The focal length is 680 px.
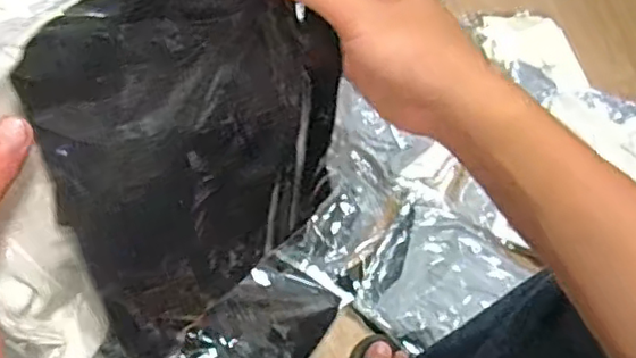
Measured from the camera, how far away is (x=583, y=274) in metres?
0.37

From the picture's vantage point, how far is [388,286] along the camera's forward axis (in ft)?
3.00

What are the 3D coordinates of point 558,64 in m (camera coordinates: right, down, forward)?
(0.365, -0.181, 1.121)

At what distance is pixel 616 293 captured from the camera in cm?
36.1

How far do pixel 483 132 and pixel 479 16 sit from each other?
2.780 feet

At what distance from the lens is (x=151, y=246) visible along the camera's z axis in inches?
15.37

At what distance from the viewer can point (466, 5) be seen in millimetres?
1204

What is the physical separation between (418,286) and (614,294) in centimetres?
55.8

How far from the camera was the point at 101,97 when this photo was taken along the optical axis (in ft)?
1.08

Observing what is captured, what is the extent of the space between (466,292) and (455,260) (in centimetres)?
4.2

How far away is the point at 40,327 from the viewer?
0.35 m

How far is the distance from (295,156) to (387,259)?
51.1cm

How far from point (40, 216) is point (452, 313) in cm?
64.5

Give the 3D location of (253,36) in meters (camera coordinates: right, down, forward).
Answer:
(-0.037, -0.080, 0.376)

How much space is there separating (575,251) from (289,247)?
0.52 meters

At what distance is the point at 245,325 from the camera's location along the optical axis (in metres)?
0.78

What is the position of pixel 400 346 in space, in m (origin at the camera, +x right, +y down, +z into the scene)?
(0.096, 0.204, 0.871)

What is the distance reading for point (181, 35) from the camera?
1.128 ft
